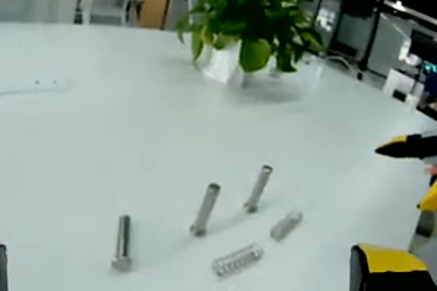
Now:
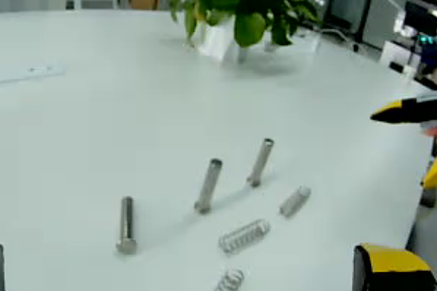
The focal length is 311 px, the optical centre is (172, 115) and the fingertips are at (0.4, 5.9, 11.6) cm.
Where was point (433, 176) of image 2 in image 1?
[430, 198]
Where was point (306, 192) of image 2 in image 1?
[297, 216]
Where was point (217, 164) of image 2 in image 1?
[214, 189]
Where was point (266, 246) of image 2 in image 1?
[259, 271]
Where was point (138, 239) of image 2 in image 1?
[133, 257]
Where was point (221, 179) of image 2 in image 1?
[218, 203]
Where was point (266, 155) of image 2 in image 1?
[264, 182]
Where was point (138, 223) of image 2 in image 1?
[134, 241]
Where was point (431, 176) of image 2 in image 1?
[429, 198]
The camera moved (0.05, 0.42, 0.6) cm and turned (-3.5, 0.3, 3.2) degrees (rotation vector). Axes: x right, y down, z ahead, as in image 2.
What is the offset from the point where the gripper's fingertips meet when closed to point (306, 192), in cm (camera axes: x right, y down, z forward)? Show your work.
In image 1: (297, 216)
Lens distortion: too large to triangulate
Estimated depth ≈ 33.0 cm
Right of the camera ≈ 15.5 cm
Down from the camera ≈ 8.9 cm
Offset = (right, down, depth) − fingertips = (15.5, 8.9, 33.0) − (0.4, 5.9, 11.6) = (15.1, 3.0, 21.4) cm
Between the fingers? no
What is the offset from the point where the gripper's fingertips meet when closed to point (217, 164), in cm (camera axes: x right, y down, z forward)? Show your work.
In image 1: (214, 189)
Lens distortion: small
With the camera's turn undone = (214, 189) rotated by (3.5, -0.3, -3.2) degrees = (215, 167)
Parallax in y = 167 − 164 = 3 px, too small to triangulate
Estimated depth ≈ 26.5 cm
Right of the camera = (x − centre x) × depth / focal length = (217 − 172) × 26.5 / 311 = 3.8 cm
Down from the camera = (y − centre y) × depth / focal length = (164 − 115) × 26.5 / 311 = 4.2 cm
Offset = (right, down, depth) − fingertips = (3.8, 4.2, 26.5) − (0.4, 5.9, 11.6) = (3.4, -1.7, 14.9) cm
Between the fingers? no
